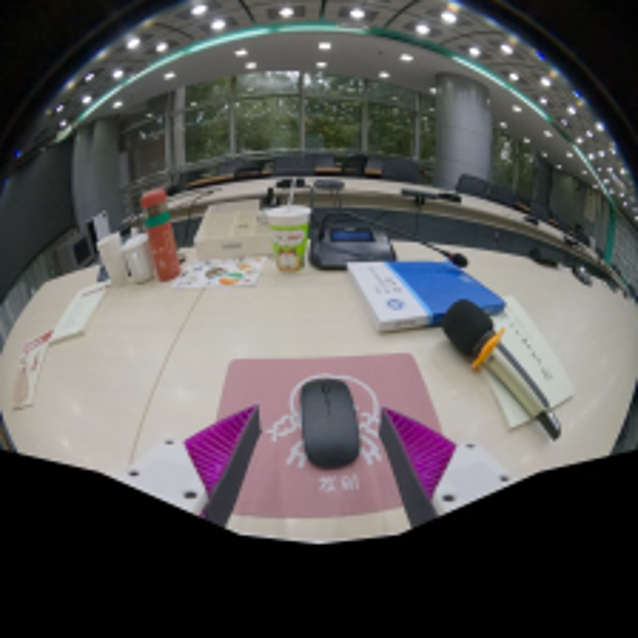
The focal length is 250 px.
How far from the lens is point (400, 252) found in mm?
651

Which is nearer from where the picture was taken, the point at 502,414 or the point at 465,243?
the point at 502,414

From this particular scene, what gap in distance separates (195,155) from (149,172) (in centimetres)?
110.2

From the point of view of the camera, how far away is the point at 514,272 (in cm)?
61.1

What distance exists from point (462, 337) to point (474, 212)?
1.82 m

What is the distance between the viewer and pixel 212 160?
12.886 feet

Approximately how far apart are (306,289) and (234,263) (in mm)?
220

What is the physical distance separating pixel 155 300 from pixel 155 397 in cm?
27.0

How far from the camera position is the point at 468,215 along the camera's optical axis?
156.6 cm

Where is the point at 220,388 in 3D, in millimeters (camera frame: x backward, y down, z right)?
(-293, 90, -126)

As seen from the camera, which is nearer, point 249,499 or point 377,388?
point 249,499

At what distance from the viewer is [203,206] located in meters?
1.44

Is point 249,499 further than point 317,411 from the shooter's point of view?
No

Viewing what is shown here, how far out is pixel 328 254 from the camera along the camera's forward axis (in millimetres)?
547

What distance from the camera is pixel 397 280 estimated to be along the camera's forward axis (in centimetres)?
46.4

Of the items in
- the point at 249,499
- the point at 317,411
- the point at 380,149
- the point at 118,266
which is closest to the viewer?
the point at 249,499

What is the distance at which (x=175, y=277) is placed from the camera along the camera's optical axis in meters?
0.53

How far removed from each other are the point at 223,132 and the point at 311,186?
4038mm

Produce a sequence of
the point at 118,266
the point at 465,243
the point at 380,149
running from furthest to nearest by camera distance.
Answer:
the point at 380,149, the point at 465,243, the point at 118,266

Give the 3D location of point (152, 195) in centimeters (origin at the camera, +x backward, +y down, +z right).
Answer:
(-40.2, -27.0, -36.7)

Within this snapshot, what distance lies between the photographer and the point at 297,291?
475mm

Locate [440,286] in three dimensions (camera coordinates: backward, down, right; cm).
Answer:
(-44.9, -6.3, 23.8)

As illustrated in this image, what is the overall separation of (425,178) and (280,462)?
6.09 m
